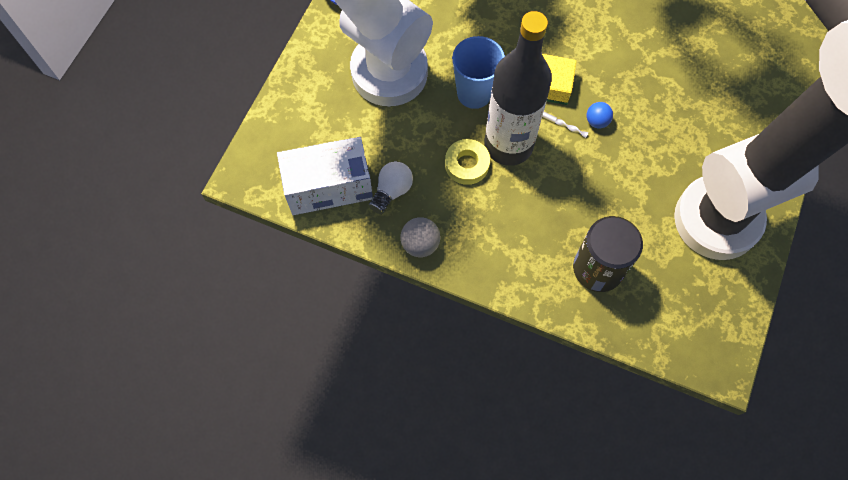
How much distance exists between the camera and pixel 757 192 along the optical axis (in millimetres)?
972

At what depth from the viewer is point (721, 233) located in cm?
112.3

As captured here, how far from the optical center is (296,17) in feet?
7.814

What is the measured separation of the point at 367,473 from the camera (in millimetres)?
1905

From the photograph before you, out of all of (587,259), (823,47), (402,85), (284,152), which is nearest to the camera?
(823,47)

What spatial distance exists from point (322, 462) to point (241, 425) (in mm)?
221

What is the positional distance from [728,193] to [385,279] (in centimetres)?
119.0

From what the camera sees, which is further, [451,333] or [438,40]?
[451,333]

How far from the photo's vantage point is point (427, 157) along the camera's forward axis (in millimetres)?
1208

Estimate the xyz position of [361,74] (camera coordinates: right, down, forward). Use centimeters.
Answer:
(-9.6, -25.4, 122.0)

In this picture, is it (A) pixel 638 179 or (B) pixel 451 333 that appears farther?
(B) pixel 451 333

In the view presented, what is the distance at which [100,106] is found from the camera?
89.38 inches

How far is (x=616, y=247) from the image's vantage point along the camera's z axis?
3.403 feet

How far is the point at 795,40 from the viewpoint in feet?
4.215

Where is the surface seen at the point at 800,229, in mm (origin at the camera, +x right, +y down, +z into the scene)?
(1011, -28, 2134)

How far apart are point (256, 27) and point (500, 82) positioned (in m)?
1.527

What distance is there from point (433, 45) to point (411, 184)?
26.3 cm
